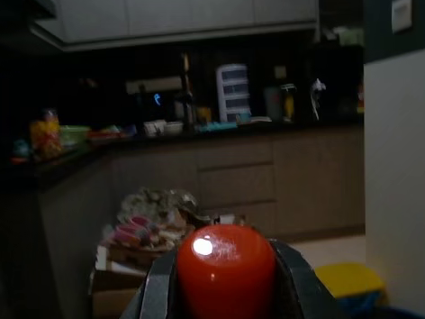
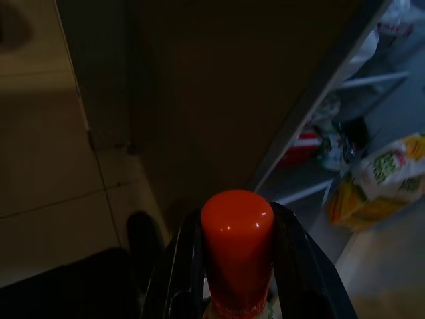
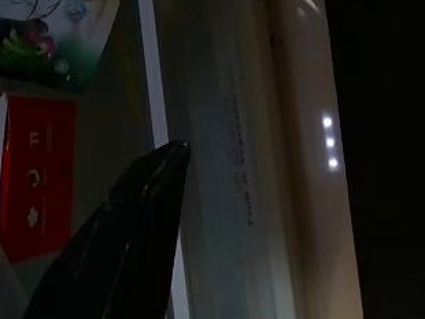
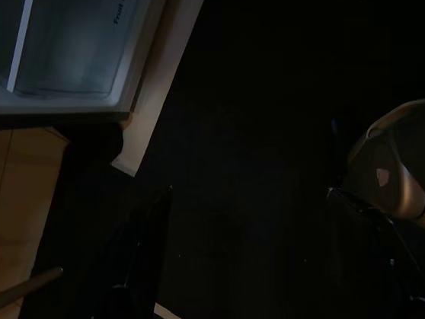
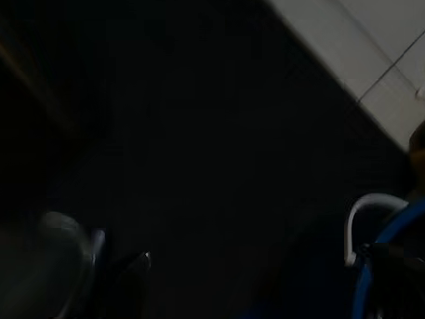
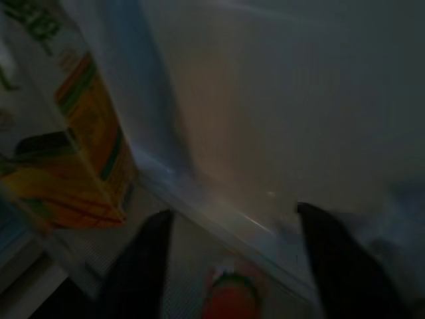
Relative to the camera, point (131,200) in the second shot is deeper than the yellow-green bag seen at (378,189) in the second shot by 39 cm.
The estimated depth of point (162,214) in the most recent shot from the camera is 11 cm.
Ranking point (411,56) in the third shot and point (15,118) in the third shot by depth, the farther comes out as point (411,56) in the third shot.
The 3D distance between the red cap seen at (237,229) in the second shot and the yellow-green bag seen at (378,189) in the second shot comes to 42 cm.
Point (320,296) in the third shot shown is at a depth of 67 cm.
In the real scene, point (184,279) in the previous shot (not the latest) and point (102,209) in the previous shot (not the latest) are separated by 18 cm, point to point.
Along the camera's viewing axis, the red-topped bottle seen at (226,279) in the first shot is 8 cm out.
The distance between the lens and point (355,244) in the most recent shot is 8 cm.
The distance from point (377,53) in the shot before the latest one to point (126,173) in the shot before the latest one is 56 cm.
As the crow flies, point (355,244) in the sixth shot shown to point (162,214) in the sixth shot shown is 7 cm.
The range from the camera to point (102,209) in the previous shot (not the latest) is 63 cm.
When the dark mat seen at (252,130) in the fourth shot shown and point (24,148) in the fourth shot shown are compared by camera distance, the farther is point (24,148) in the fourth shot shown.
